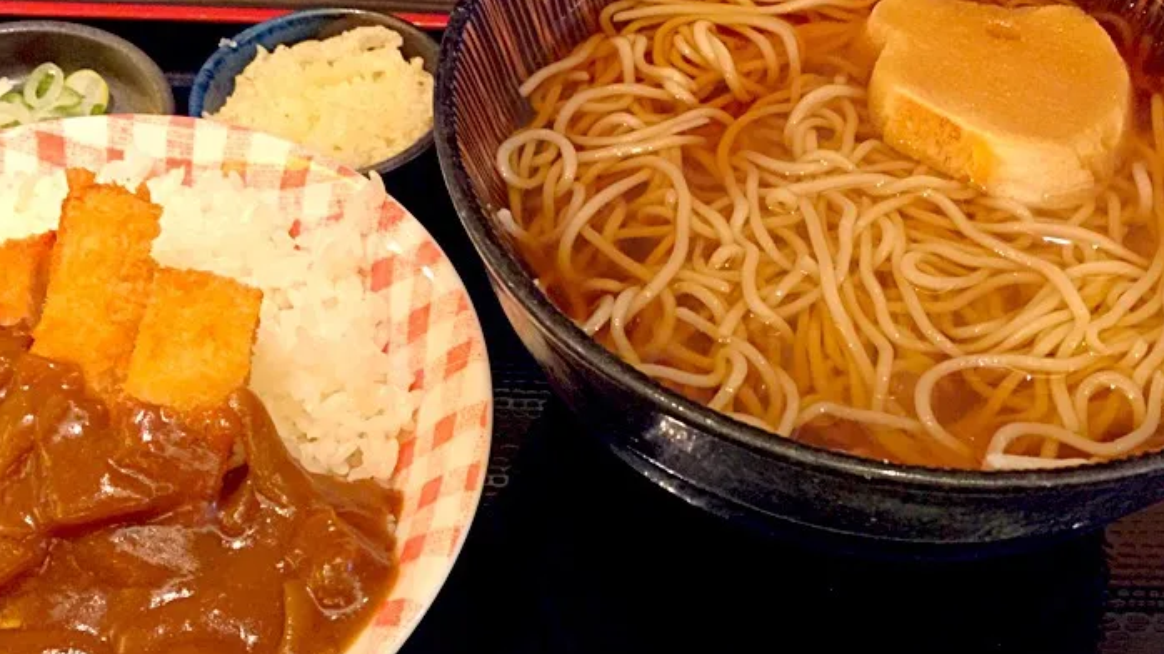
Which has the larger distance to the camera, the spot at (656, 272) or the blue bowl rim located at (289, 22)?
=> The blue bowl rim located at (289, 22)
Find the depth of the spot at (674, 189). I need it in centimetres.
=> 31.5cm
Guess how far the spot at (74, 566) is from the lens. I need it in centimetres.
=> 28.7cm
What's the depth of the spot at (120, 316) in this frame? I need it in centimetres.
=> 31.8cm
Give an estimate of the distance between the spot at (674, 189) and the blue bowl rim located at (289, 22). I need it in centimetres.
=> 15.3cm
